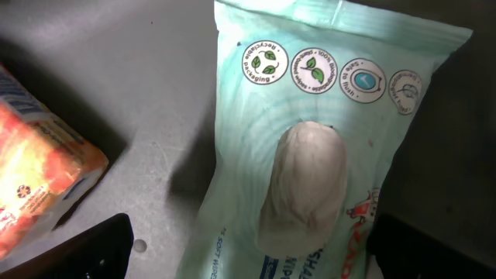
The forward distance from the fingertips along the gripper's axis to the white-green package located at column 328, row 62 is 1.6 centimeters.
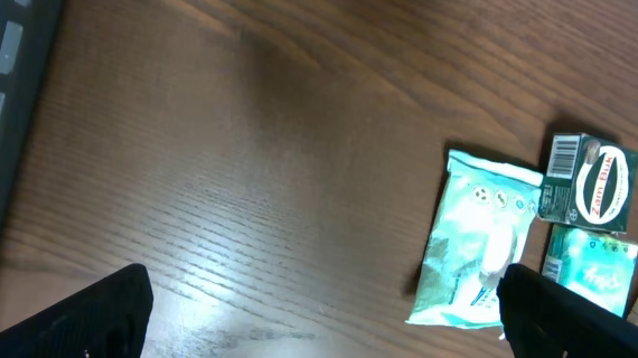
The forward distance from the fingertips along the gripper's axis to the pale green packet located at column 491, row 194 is 13.8 centimeters.
